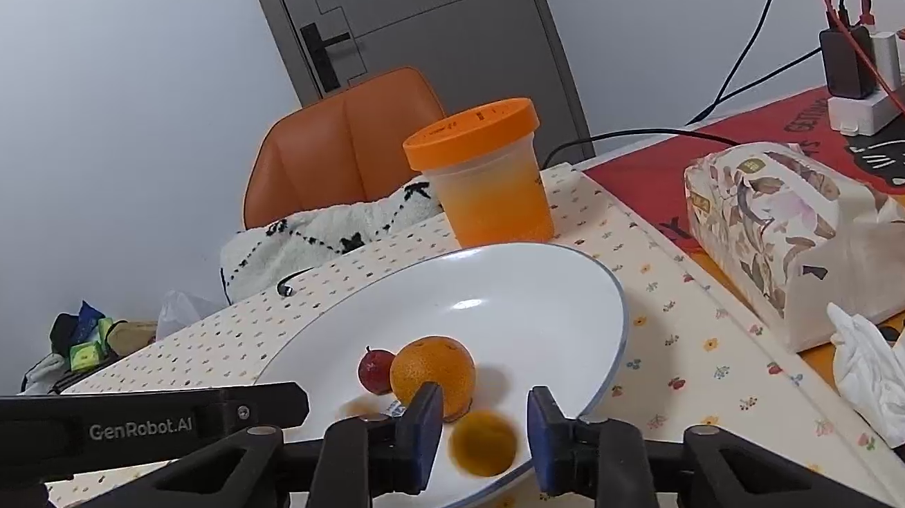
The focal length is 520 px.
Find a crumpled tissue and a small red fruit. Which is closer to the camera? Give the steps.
Crumpled tissue: at (890, 362), depth ~ 13.2 cm
Small red fruit: at (375, 369), depth ~ 27.1 cm
Compare the depths: 13.2 < 27.1
Closer: crumpled tissue
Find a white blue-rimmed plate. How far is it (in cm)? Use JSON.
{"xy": [503, 286], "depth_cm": 29.9}
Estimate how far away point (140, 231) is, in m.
1.54
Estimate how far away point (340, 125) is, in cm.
92.5
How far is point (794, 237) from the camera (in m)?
0.18
